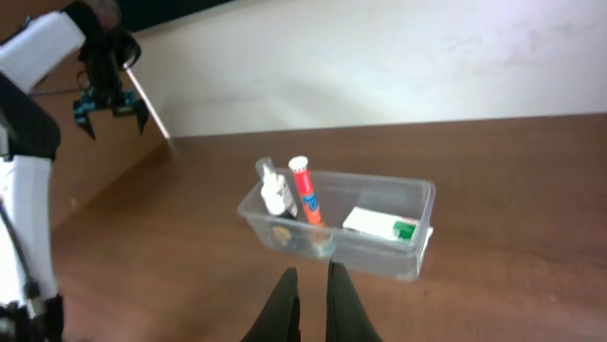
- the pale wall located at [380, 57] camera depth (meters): 0.768
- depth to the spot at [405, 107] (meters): 0.816
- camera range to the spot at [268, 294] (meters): 0.503
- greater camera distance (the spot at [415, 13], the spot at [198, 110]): spot at [198, 110]
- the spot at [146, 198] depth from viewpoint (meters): 0.887
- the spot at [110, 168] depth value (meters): 1.070
